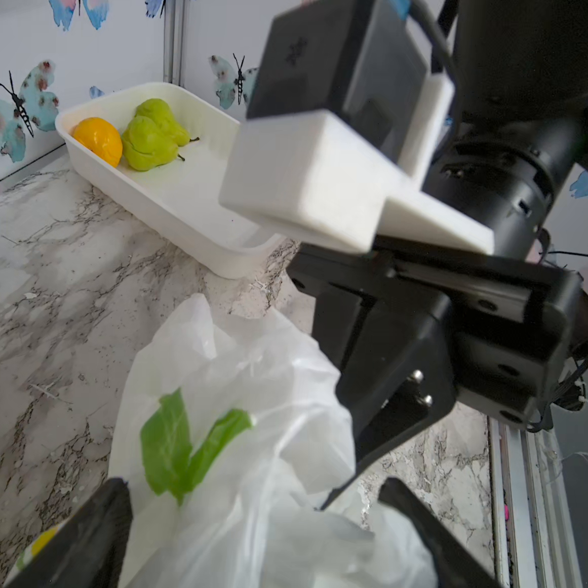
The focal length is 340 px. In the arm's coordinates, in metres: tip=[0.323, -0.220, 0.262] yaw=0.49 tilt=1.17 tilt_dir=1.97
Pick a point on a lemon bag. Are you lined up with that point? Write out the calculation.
Lemon bag: pixel (231, 409)
Where the gripper would land if it went straight down: (248, 491)
Error right in the picture ≈ -0.010 m
Error up in the picture ≈ 0.012 m
Picture right, in the arm's axes = (cos(yaw), sin(yaw)) = (cos(0.49), sin(0.49)) = (0.882, 0.471)
Picture up, in the arm's axes = (-sin(yaw), cos(yaw)) = (-0.471, 0.882)
Move = error right * picture right + error up * picture up = -0.010 * (0.882, 0.471) + 0.012 * (-0.471, 0.882) = (-0.014, 0.006) m
Target = tip + move = (0.323, -0.220) + (-0.014, 0.006) = (0.309, -0.214) m
Distance to move = sqrt((-0.014)^2 + 0.006^2) = 0.015 m
Lined up (within 0.02 m)? 0.015 < 0.02, so yes
